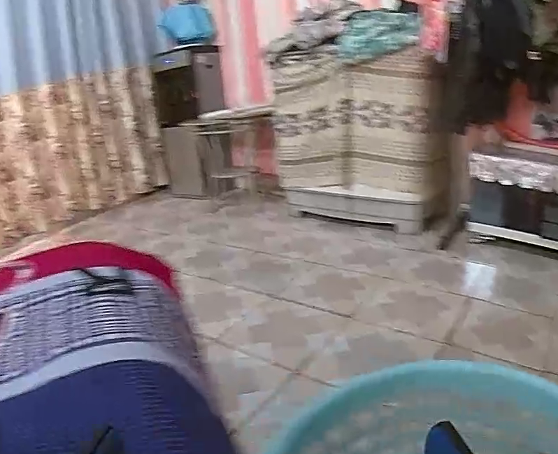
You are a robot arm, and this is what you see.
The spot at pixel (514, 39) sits 1.32 m from the camera.
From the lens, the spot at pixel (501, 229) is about 1.68 m away.
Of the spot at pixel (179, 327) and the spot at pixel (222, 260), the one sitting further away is the spot at pixel (222, 260).
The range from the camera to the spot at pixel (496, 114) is 1.67 m.
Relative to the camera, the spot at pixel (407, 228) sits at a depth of 1.88 m.
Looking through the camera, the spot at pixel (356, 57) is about 1.70 m away.
